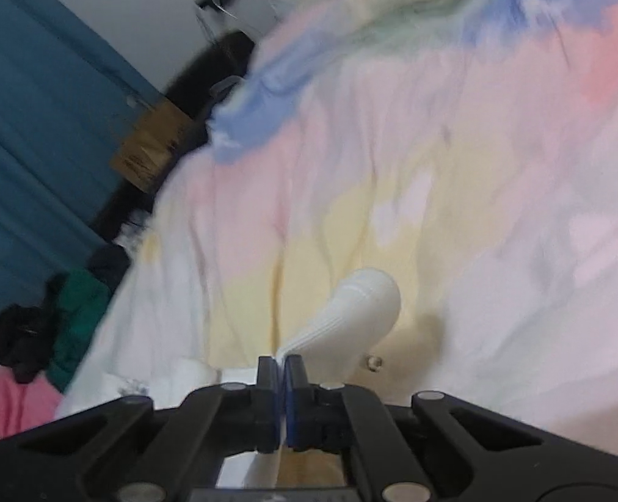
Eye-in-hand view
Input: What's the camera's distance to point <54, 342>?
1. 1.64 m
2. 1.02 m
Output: 2. 1.02 m
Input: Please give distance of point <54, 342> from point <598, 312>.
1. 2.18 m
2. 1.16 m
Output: 2. 1.16 m
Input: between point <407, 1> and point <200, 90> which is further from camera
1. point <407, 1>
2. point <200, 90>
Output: 2. point <200, 90>
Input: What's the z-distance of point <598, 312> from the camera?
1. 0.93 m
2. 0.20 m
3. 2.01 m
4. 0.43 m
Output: 2. 0.20 m
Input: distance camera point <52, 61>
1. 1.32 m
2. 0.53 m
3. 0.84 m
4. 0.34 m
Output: 1. 1.32 m
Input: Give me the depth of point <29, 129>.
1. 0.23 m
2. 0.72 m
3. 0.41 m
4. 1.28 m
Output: 4. 1.28 m
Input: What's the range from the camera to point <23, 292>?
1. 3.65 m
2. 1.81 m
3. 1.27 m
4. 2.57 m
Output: 3. 1.27 m
